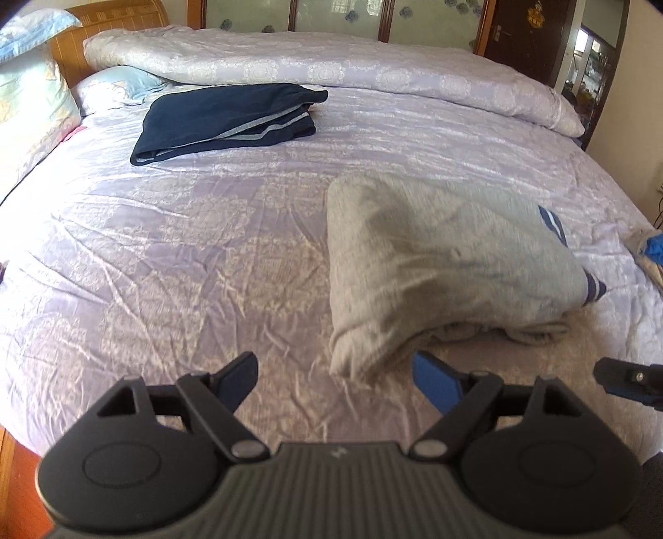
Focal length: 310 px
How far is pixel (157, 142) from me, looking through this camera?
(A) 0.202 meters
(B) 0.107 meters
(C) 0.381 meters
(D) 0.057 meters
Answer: C
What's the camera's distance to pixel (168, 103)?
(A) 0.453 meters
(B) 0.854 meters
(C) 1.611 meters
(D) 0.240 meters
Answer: A
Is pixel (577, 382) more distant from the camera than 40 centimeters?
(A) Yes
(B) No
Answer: B
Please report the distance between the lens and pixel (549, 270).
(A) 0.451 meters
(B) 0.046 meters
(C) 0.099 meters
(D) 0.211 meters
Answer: D
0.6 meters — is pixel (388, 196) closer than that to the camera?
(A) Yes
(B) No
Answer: A
